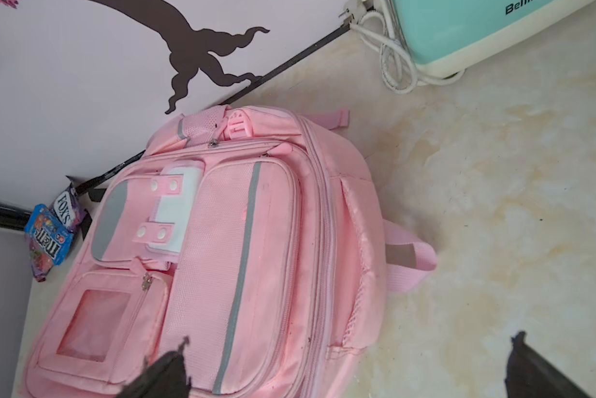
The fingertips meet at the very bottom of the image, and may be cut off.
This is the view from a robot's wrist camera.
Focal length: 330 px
The pink backpack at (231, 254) is positioned to the gripper's left.
In the pointing direction, the distance still to close between the jaws and the pink backpack is 22 cm.
